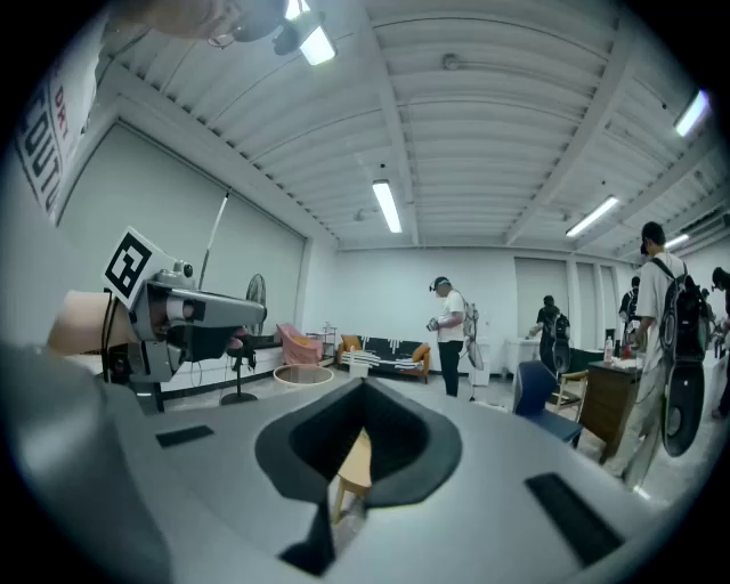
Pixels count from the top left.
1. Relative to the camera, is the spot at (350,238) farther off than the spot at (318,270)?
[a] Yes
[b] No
a
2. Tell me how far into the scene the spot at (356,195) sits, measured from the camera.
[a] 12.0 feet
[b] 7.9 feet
b
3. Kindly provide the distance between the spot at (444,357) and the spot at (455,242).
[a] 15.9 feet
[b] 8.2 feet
b
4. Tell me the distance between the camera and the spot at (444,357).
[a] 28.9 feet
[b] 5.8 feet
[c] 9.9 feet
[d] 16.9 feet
b
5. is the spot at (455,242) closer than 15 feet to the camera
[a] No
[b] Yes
b
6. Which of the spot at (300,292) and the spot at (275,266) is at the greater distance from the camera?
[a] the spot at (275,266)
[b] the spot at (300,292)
b
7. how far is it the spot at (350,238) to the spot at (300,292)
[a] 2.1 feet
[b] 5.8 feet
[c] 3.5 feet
b
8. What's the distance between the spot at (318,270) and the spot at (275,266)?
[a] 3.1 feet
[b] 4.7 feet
a
